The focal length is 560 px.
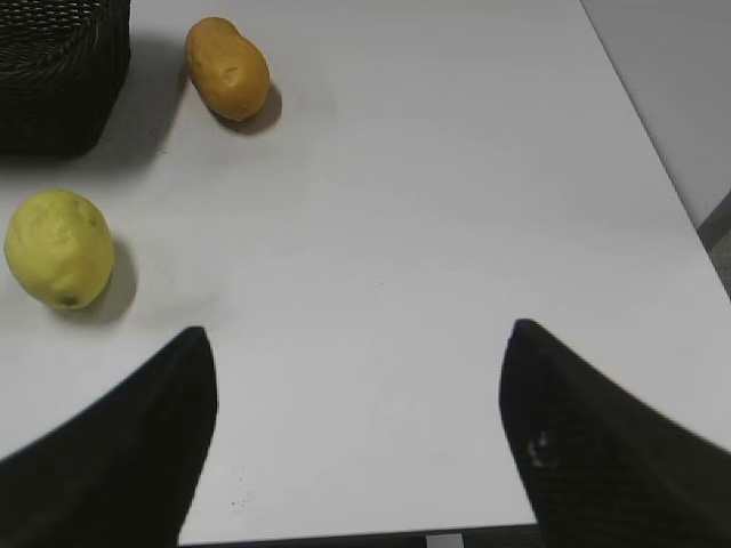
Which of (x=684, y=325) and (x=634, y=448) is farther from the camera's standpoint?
(x=684, y=325)

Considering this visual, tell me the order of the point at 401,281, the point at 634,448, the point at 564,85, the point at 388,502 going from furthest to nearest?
the point at 564,85 → the point at 401,281 → the point at 388,502 → the point at 634,448

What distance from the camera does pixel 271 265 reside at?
0.426 m

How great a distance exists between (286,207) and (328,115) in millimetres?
117

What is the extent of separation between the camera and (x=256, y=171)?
1.592 ft

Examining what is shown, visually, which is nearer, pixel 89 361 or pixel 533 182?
pixel 89 361

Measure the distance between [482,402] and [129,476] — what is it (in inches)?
12.15

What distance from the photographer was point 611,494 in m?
0.076

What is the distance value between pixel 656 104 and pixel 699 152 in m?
0.072

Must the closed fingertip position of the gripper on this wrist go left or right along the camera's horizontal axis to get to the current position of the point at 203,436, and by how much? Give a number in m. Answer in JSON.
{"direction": "left", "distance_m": 0.031}

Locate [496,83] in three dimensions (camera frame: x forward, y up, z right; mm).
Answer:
(553, 167, 126)

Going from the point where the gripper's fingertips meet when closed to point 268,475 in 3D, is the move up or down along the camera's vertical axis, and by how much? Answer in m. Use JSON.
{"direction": "down", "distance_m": 0.107}

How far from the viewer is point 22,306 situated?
40.7 cm

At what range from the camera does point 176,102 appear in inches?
21.31

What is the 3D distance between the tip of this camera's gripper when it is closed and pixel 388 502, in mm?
237

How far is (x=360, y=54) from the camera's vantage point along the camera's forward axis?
1.921 feet

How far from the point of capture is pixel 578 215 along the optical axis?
45.3 centimetres

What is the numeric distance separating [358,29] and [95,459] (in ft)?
1.984

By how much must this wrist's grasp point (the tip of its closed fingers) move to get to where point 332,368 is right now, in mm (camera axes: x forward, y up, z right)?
(254, -52, -22)

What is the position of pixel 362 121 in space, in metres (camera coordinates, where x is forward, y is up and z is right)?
(0.523, 0.123, -0.005)

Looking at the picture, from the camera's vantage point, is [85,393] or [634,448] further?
[85,393]

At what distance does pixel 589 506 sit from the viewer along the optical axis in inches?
3.25

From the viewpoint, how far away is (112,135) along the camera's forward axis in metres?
0.514

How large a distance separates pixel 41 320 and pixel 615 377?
39.5 centimetres

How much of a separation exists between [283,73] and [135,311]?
0.944 feet

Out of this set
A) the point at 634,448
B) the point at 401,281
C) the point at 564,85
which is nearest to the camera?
the point at 634,448

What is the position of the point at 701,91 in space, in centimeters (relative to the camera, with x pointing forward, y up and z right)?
(49.3, 14.1, 29.1)
